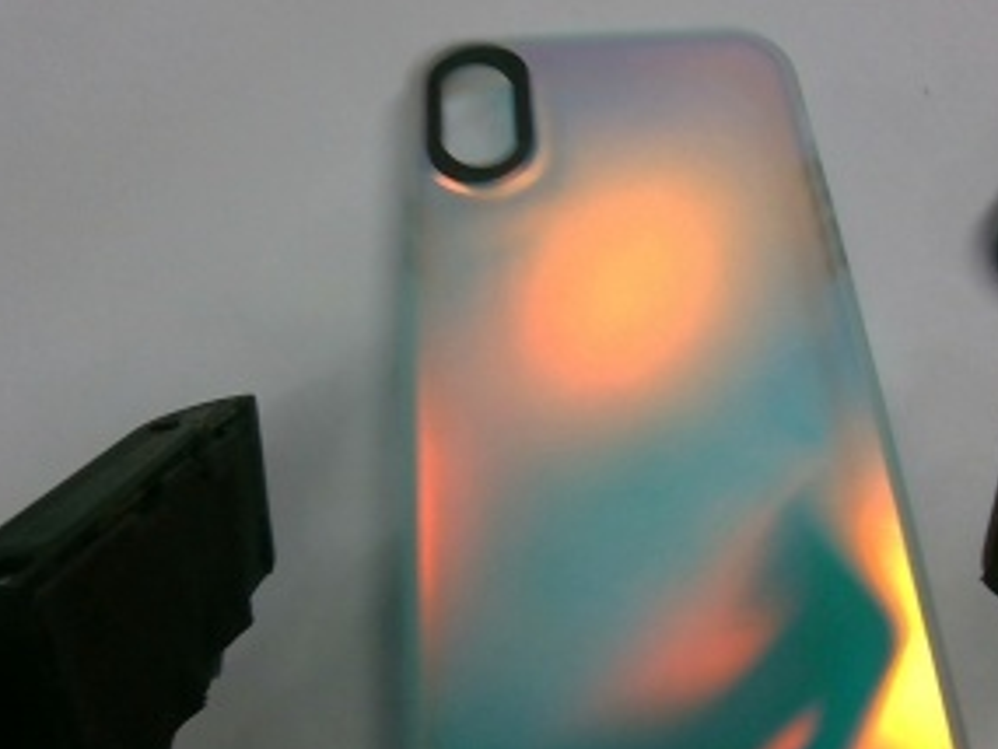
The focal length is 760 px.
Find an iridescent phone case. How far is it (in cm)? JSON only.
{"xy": [656, 456], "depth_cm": 12.4}
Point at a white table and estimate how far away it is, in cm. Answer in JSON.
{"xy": [78, 194], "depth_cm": 13.9}
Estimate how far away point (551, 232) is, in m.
0.139
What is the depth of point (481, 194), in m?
0.142
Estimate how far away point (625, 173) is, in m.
0.145
